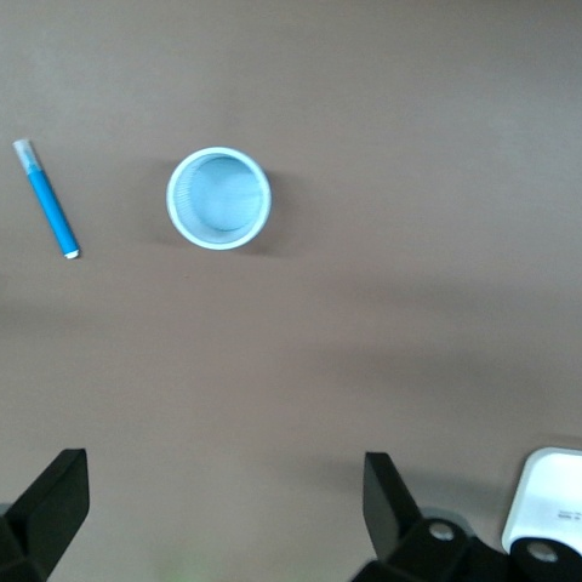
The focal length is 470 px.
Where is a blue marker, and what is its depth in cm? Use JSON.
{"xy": [53, 212], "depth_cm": 51.0}
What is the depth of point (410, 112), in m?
0.488
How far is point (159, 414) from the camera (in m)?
0.579
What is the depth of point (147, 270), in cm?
53.4
